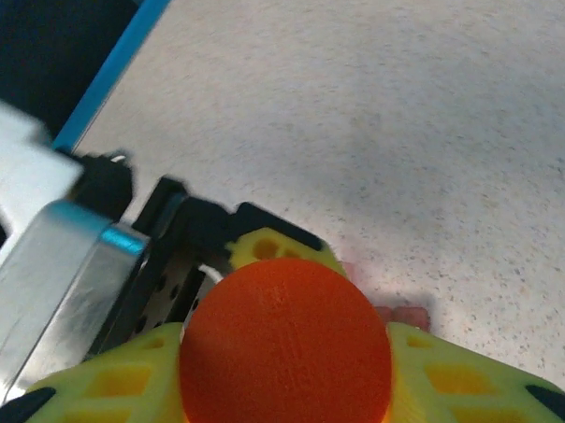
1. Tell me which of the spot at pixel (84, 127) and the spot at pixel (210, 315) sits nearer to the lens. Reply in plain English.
The spot at pixel (210, 315) is closest.
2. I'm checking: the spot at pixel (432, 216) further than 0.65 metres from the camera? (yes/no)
no
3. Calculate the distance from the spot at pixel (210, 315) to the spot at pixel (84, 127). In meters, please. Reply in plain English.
Roughly 0.639 metres.
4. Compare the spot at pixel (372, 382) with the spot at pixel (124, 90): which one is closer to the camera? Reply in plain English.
The spot at pixel (372, 382), it seems.
